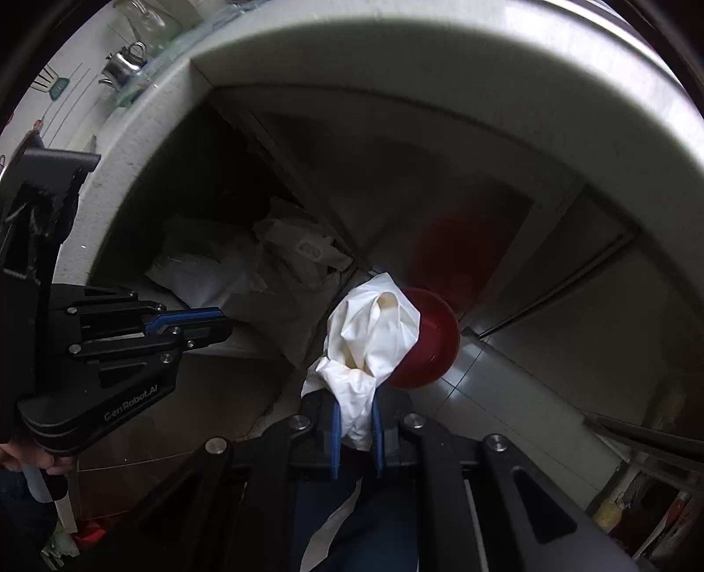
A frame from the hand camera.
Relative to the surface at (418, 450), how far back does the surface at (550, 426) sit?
About 556 mm
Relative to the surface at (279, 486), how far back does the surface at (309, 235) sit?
About 548 mm
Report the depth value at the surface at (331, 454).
About 65 mm
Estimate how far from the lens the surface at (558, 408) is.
About 623 mm
